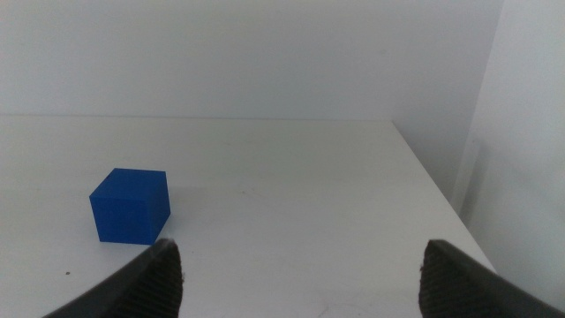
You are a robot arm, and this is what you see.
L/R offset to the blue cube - Left by 14.0 centimeters
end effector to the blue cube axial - 21.8 centimeters
